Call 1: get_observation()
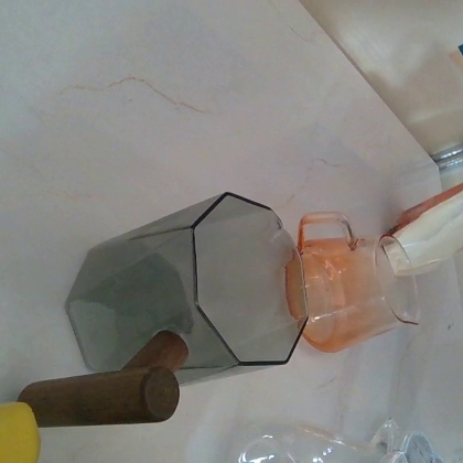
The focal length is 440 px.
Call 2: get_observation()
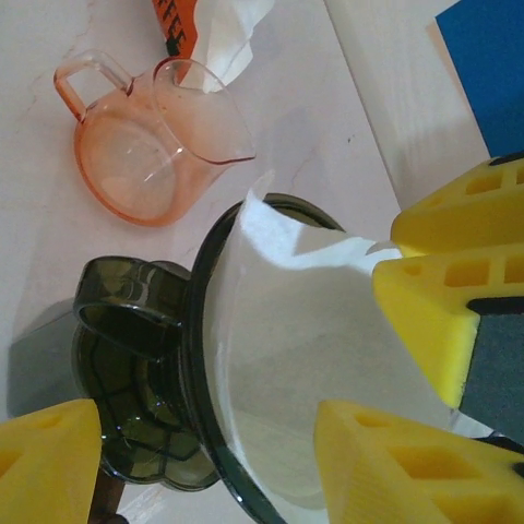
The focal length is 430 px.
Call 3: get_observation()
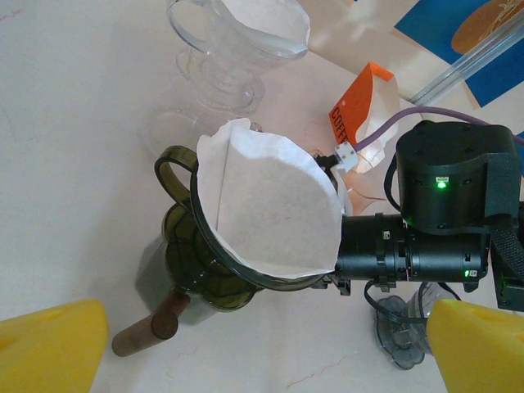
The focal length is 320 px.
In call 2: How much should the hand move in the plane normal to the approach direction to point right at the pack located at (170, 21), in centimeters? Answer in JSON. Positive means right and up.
{"right_cm": -3.2, "up_cm": 10.0}
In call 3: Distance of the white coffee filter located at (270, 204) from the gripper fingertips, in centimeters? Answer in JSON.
{"estimate_cm": 11.3}
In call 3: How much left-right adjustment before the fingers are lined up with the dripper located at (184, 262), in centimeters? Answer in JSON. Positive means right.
{"right_cm": -5.8}
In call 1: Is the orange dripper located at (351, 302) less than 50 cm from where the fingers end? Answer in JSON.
{"estimate": true}
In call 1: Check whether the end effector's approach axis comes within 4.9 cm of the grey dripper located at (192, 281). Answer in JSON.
{"estimate": true}
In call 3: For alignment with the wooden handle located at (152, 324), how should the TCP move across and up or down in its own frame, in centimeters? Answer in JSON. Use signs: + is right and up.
{"right_cm": -7.5, "up_cm": -9.5}
